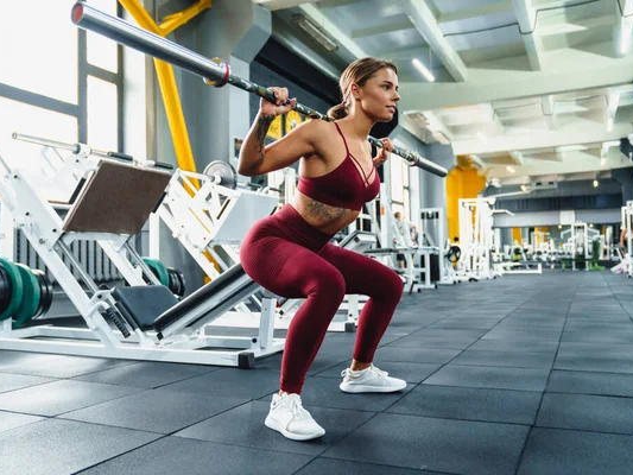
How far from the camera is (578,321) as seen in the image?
13.0ft

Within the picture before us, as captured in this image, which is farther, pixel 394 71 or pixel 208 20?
pixel 208 20

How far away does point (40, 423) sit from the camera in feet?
5.45

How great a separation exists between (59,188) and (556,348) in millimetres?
3003

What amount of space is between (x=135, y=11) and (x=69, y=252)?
3320 mm

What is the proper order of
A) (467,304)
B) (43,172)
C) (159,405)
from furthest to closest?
(467,304) > (43,172) > (159,405)

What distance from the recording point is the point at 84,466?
1.28 meters

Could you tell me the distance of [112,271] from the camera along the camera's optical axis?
4958 millimetres

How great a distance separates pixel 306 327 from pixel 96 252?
389 cm

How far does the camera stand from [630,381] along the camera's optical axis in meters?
2.05

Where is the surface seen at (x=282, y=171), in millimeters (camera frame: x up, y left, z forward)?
(624, 325, 5193)

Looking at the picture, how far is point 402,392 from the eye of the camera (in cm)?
197

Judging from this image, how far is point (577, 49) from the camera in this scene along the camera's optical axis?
342 inches

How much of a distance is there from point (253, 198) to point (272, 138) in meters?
3.60

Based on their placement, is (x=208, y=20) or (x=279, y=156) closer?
(x=279, y=156)

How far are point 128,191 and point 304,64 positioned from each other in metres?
5.72

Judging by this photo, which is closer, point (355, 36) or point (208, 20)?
point (208, 20)

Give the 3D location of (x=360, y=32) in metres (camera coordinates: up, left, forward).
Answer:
(3.03, -0.65, 8.10)

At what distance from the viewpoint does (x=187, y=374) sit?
2386 mm

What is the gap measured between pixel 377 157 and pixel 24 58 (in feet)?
13.5

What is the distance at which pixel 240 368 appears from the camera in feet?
8.19

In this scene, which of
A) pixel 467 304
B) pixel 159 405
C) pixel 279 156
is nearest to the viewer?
pixel 279 156

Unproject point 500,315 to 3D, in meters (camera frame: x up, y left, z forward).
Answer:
(-0.64, -1.52, 4.48)
